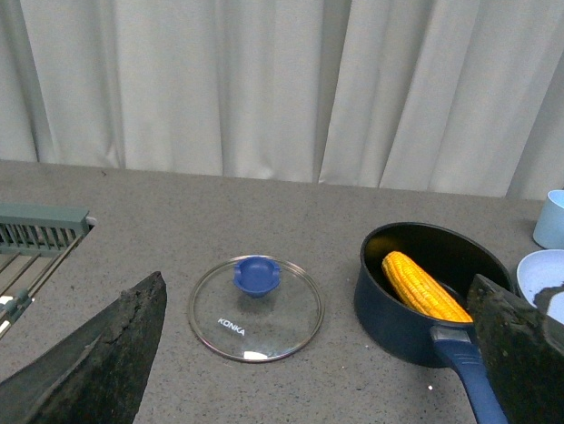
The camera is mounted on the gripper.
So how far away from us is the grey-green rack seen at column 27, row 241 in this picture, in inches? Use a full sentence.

The distance from the camera to the grey-green rack seen at column 27, row 241 is 24.6 in.

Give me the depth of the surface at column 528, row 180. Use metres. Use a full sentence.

The distance between the lens and the surface at column 528, row 180 is 0.748 m.

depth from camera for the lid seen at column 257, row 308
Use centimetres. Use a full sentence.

The distance between the lens and the lid seen at column 257, row 308 is 45.3 cm.

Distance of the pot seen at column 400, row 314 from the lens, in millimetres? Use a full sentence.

In camera coordinates, the pot seen at column 400, row 314 has a depth of 370 mm.

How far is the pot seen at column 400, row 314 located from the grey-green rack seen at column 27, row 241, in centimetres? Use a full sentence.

The distance separating the pot seen at column 400, row 314 and the grey-green rack seen at column 27, row 241 is roughly 62.3 cm.

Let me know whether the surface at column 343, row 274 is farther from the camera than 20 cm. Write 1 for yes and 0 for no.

1

